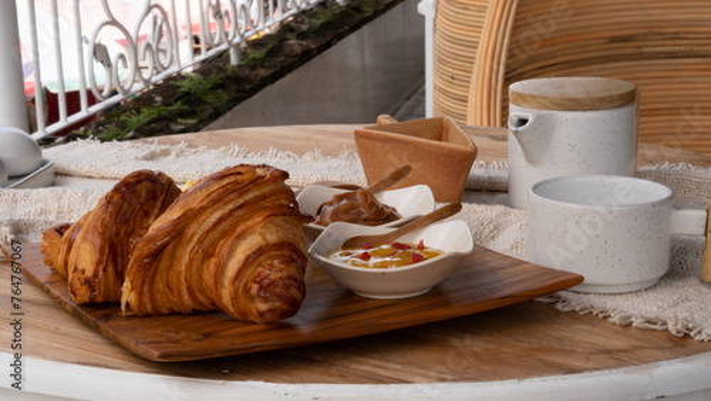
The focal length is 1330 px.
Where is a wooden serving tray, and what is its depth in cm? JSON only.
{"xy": [313, 316], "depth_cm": 78.6}
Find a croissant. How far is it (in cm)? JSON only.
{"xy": [223, 250], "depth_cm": 76.8}
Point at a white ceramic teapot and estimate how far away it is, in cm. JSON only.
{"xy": [569, 130], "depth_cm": 98.9}
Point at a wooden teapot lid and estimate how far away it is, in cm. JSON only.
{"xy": [572, 93], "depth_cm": 103.5}
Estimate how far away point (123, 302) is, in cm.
78.1
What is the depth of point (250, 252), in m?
0.762
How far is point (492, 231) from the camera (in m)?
0.976
